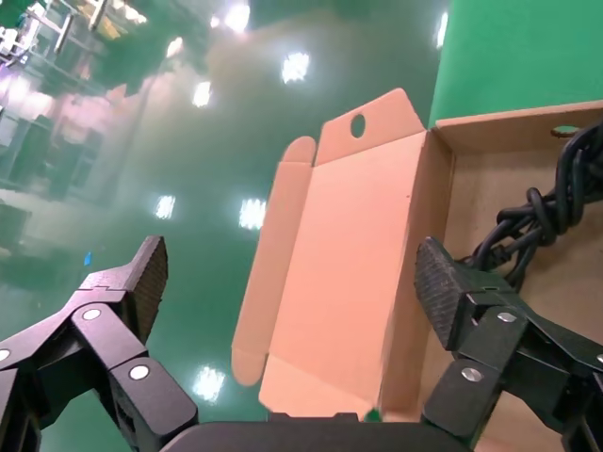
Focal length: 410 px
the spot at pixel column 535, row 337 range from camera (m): 0.11
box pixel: column 337, row 282
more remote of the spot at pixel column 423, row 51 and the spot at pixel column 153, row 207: spot at pixel column 153, row 207
